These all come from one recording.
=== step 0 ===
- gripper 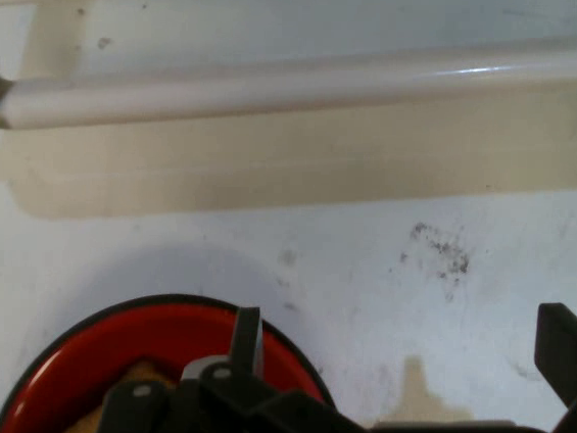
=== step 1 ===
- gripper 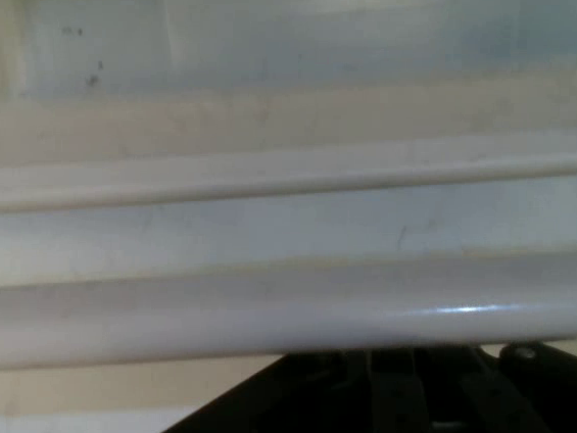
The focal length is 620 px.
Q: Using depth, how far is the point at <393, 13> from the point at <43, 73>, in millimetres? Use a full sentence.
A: The estimated distance from the point at <43, 73> to the point at <393, 13> is 174 mm.
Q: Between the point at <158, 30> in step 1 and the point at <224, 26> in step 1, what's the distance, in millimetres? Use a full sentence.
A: The straight-line distance between the point at <158, 30> in step 1 and the point at <224, 26> in step 1 is 33 mm.
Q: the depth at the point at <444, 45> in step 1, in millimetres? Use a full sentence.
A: The camera's distance to the point at <444, 45> in step 1 comes out to 299 mm.
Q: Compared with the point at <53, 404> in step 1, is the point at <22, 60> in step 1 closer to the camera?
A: no
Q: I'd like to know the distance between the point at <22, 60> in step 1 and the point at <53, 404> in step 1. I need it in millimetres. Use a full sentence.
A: A straight line from the point at <22, 60> in step 1 to the point at <53, 404> in step 1 would be 168 mm long.
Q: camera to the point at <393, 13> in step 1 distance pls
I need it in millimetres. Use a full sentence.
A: The point at <393, 13> in step 1 is at a depth of 301 mm.
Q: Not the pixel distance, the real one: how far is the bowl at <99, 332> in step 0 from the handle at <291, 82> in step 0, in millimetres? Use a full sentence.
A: The direct distance between the bowl at <99, 332> in step 0 and the handle at <291, 82> in step 0 works out to 137 mm.
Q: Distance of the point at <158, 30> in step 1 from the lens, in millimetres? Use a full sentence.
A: The camera is separated from the point at <158, 30> in step 1 by 307 mm.
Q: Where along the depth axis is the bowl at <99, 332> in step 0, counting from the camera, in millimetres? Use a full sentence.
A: By my estimate, the bowl at <99, 332> in step 0 is 269 mm from the camera.
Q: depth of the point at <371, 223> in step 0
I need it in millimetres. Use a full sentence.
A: Seen from the camera, the point at <371, 223> in step 0 lies at a depth of 328 mm.
